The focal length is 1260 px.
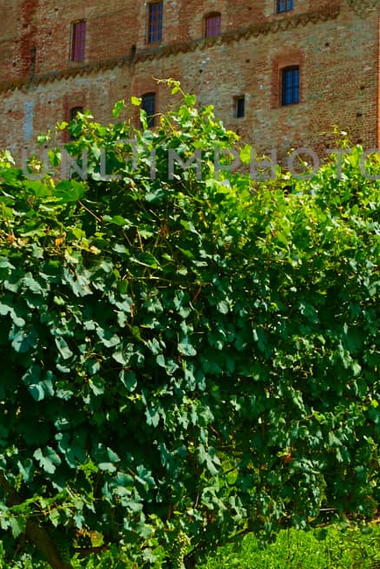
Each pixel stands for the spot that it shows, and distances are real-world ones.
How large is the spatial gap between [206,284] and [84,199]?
832 mm

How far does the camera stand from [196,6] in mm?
31588

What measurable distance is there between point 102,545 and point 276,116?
23.2 metres

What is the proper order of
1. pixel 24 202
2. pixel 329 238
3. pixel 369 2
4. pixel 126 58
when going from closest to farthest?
pixel 24 202, pixel 329 238, pixel 369 2, pixel 126 58

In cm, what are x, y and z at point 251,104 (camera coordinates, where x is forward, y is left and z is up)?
(2990, -146, 429)

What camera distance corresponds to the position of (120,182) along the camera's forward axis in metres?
6.81

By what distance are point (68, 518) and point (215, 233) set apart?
174cm

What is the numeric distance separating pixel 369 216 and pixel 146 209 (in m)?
2.21

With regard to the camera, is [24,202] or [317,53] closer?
[24,202]

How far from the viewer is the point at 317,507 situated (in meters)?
7.78

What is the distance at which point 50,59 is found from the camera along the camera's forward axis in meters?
34.9

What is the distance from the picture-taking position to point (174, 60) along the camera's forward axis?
31.8 meters

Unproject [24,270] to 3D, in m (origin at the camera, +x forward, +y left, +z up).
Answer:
(6.18, 0.81, 0.07)

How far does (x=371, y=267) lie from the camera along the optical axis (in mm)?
7851

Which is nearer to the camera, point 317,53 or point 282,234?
point 282,234

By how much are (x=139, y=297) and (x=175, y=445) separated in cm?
83

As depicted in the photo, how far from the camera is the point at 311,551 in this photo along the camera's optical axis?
8950 millimetres

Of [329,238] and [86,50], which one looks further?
[86,50]

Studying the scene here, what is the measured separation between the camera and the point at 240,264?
23.7ft

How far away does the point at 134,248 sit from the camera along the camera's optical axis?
6753 millimetres

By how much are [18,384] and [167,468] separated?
1.04 metres

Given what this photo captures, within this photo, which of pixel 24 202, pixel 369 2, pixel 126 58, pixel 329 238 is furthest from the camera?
pixel 126 58

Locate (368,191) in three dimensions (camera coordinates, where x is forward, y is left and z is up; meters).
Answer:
(8.68, -1.23, 0.64)
